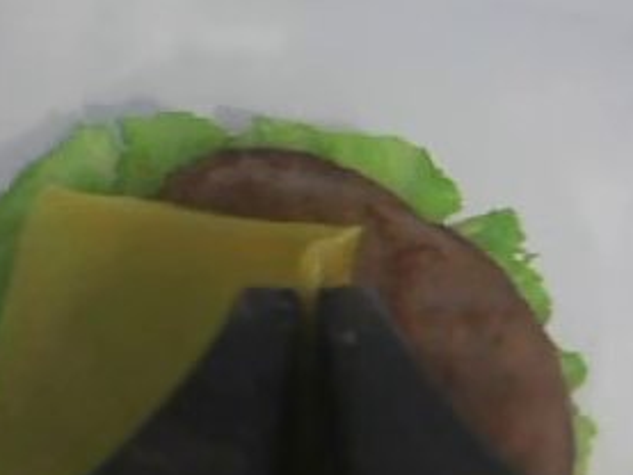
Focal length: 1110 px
**Question:** Range to the brown patty at 455,318? [millimeters]
Answer "unknown" if you can't see it.
**Answer:** 169 millimetres.

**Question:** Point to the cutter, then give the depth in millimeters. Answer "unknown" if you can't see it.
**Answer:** unknown

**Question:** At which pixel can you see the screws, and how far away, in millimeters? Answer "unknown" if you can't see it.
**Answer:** unknown

**Question:** whether the surface at 430,53 is farther from the viewer than the surface at 382,471
Reply YES or NO.
**Answer:** YES.

**Question:** Is it the surface at 490,62 or the surface at 234,167 that's closer to the camera?
**Answer:** The surface at 234,167.

